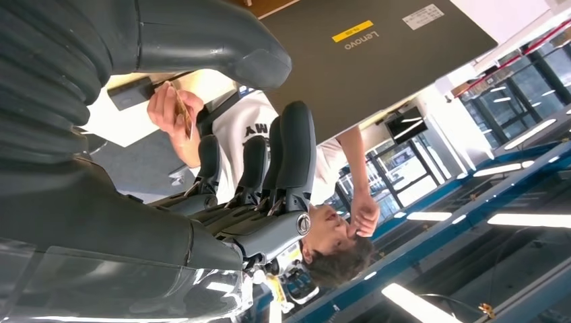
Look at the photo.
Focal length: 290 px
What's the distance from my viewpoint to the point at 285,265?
approximately 78.9 in

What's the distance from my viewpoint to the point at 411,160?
approximately 229.8 in

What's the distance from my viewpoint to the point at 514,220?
approximately 126.5 in

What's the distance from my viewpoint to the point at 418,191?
approximately 228.1 in

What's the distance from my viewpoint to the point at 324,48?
approximately 17.5 in

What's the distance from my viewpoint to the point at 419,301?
approximately 110.8 in

